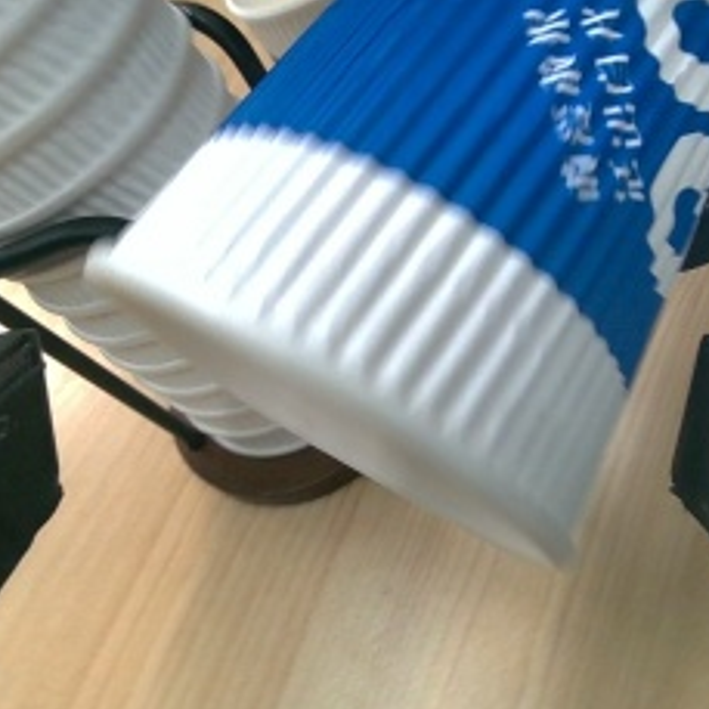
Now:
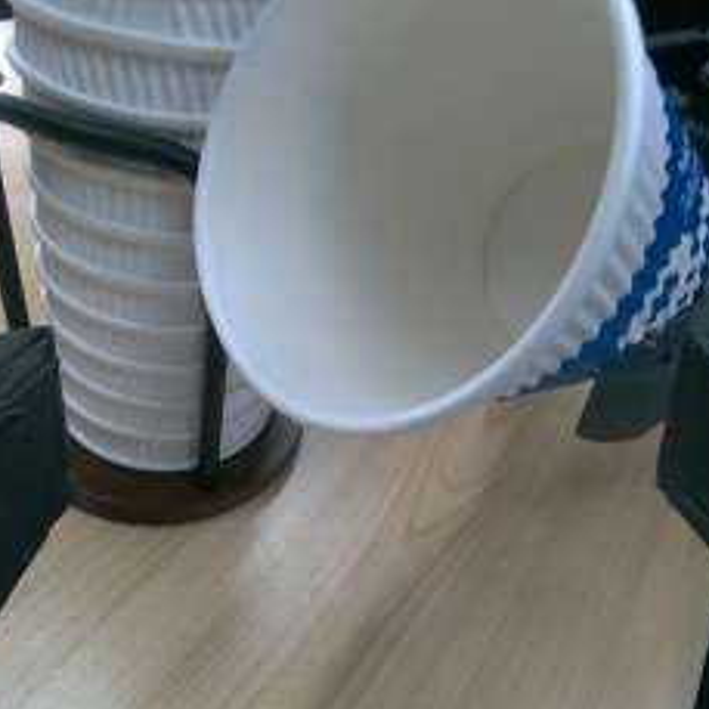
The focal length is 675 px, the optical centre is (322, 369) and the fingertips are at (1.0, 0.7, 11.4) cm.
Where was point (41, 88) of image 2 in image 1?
out of view
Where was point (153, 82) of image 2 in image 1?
[43, 168]
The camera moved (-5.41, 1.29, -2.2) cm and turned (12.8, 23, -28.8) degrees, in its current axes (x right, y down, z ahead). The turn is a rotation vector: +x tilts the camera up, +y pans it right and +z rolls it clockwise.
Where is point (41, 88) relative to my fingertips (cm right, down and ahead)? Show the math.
Match in image 1: out of view, so can't triangulate
Estimated depth ≈ 14.8 cm
Right of the camera = (x − centre x) × depth / focal length = (41 − 322) × 14.8 / 675 = -6.2 cm
Down from the camera = (y − centre y) × depth / focal length = (88 − 369) × 14.8 / 675 = -6.2 cm
Offset = (right, down, depth) − fingertips = (-6.2, -6.2, 14.8) − (1.0, 0.7, 11.4) = (-7.2, -6.9, 3.4) cm
If I closed now, would that point be between the fingertips? no
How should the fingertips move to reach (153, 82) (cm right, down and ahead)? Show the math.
Match in image 1: (43, 168)
Lens distortion: small
With the camera's turn undone = (43, 168) rotated by (-12.8, -23, 28.8) degrees = (-174, 90)
Parallax in x = -174 − 153 = -327 px
Pixels from centre = -174 − 322 = -496 px
Depth = (focal length × move right − pixels from centre × move ahead) / parallax = (675 × (-5.41) − (-496) × (-2.2)) / (-327) = (-3651.75 − 1091.2) / (-327) = -4742.95 / (-327) = 14.5 cm
Right of the camera = (x − centre x) × depth / focal length = (153 − 322) × 14.5 / 675 = -3.6 cm
Down from the camera = (y − centre y) × depth / focal length = (82 − 369) × 14.5 / 675 = -6.2 cm
Offset = (right, down, depth) − fingertips = (-3.6, -6.2, 14.5) − (1.0, 0.7, 11.4) = (-4.6, -6.9, 3.1) cm
If I closed now, would that point be between the fingertips? no
